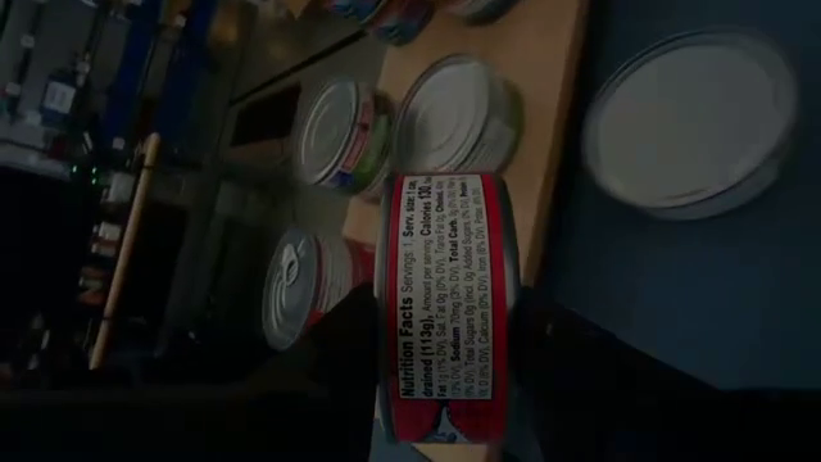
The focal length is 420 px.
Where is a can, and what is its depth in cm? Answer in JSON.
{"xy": [445, 286], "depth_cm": 9.1}
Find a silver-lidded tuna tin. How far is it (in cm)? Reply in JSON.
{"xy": [457, 127], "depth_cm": 23.2}
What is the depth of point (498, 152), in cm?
22.9
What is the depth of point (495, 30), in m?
0.270
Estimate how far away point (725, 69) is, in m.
0.172
